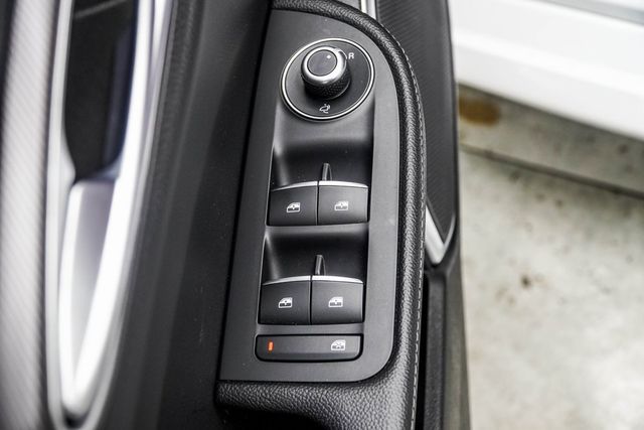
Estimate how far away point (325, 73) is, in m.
0.501
